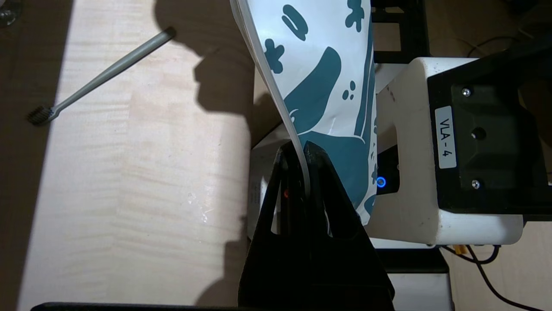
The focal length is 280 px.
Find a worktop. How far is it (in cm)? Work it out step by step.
Pixel: (129, 173)
Edge pixels: (46, 152), (248, 161)
Apparent size = sqrt((248 - 46)**2 + (161 - 152)**2) = 202 px
Actual size ~ 21.0 cm
Distance = focal length * actual size / apparent size = 280 * 21.0 / 202 = 29.1 cm
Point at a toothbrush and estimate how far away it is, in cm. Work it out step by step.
Pixel: (99, 77)
Edge pixels: (30, 122), (176, 33)
Apparent size = sqrt((176 - 30)**2 + (122 - 33)**2) = 171 px
Actual size ~ 17.7 cm
Distance = focal length * actual size / apparent size = 280 * 17.7 / 171 = 29.0 cm
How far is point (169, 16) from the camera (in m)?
0.32
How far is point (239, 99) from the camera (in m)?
0.32
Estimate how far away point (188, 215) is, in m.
0.29
